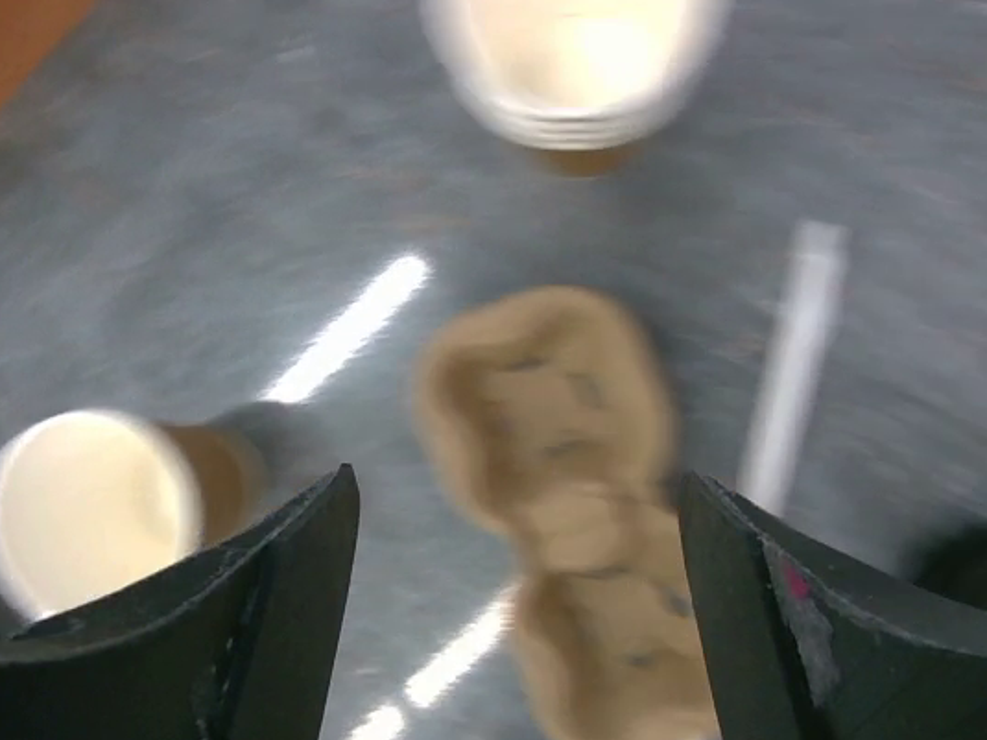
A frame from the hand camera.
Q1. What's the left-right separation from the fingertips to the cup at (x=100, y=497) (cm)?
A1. Left: 16.8 cm.

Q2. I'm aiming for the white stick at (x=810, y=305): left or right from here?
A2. Right.

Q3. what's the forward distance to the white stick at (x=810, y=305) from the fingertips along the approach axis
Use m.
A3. 0.177 m.

